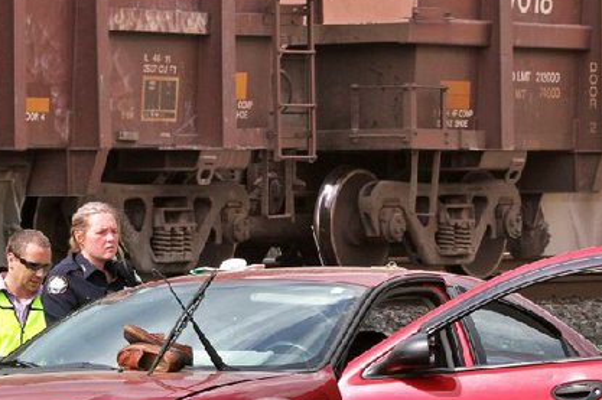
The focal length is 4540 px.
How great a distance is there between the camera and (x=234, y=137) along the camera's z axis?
34.7 m

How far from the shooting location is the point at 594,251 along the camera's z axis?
1619cm

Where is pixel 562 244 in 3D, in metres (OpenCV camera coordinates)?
(2.40, 0.41, 41.65)

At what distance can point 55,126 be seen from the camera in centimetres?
3285

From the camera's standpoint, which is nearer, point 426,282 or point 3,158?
point 426,282

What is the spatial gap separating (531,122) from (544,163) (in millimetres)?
1670

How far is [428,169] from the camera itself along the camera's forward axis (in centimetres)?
3857

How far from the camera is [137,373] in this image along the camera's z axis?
601 inches

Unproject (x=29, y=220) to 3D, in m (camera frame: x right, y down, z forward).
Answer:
(-2.08, 0.16, 34.81)

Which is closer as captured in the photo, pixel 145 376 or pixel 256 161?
pixel 145 376

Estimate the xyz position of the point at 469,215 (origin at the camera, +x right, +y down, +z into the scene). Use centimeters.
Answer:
(145, 14, 3906)

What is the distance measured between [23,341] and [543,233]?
76.3 ft

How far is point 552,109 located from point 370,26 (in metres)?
3.12

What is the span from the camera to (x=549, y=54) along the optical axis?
39.3 metres

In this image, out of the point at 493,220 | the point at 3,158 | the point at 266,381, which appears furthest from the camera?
the point at 493,220

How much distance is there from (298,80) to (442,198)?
3101 millimetres

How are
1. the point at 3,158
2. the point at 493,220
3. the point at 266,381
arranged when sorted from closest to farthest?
the point at 266,381, the point at 3,158, the point at 493,220

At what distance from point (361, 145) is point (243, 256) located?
2206 millimetres

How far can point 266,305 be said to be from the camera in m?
16.6

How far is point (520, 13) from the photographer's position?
38.7 meters

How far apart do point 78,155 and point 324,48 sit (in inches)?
188

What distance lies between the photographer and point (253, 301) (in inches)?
657

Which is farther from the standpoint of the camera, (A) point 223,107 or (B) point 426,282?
(A) point 223,107
